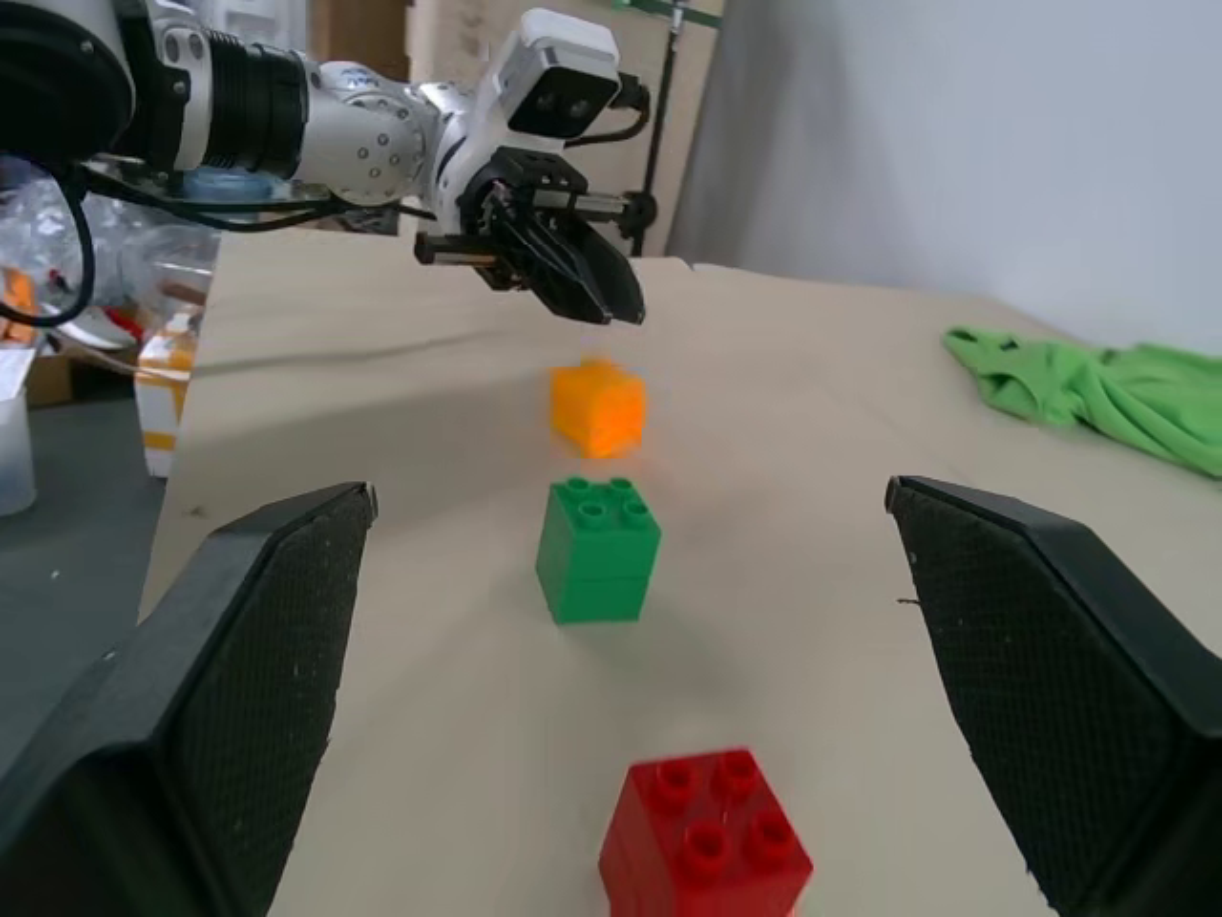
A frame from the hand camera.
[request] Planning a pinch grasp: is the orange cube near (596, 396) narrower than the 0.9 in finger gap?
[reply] no
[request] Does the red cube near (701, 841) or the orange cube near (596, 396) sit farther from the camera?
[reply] the orange cube
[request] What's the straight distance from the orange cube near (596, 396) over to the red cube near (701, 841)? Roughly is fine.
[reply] 9 in
